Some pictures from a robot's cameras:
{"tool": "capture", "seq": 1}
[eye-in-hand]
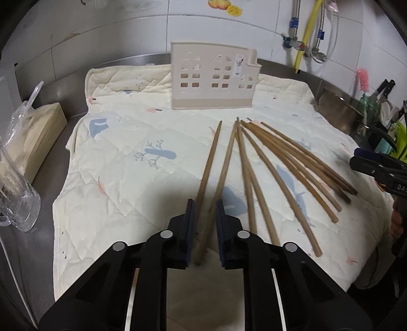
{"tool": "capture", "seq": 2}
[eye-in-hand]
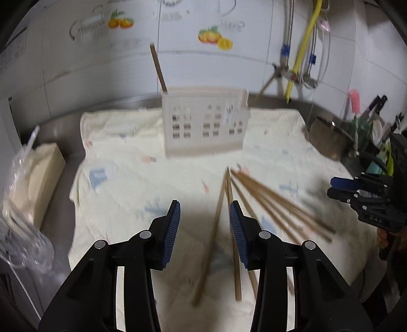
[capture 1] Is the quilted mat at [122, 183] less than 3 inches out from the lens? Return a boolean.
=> False
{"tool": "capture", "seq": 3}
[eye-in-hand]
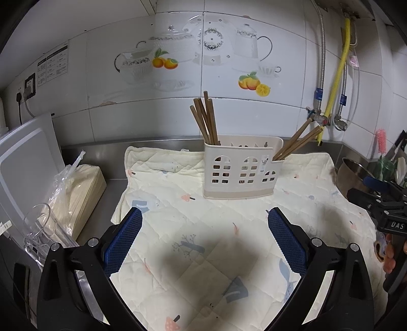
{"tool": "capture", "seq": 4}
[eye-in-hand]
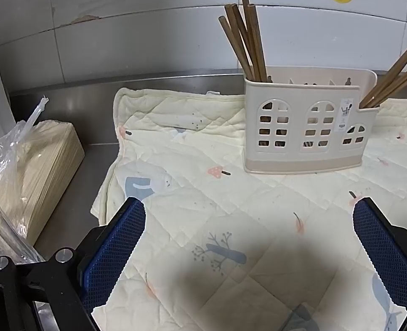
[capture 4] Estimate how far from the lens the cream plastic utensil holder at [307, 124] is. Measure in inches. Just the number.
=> 12.3
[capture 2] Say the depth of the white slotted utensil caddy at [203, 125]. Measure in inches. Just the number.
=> 12.1
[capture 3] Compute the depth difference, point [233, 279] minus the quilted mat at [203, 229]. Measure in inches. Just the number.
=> -3.7
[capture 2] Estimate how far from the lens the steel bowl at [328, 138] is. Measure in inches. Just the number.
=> 14.5
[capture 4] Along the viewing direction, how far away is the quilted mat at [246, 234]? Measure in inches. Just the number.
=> 11.7
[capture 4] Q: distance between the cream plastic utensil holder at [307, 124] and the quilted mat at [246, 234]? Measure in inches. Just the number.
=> 6.3
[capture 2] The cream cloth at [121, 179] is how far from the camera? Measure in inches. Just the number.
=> 10.7
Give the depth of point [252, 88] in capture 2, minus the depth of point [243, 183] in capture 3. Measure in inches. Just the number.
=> 3.3
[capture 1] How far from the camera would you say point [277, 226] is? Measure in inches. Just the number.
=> 5.8
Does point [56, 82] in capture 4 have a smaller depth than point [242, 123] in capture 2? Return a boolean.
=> False
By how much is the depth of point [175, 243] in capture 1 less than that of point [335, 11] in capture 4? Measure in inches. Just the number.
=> 10.1
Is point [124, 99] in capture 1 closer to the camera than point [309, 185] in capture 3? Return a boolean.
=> True
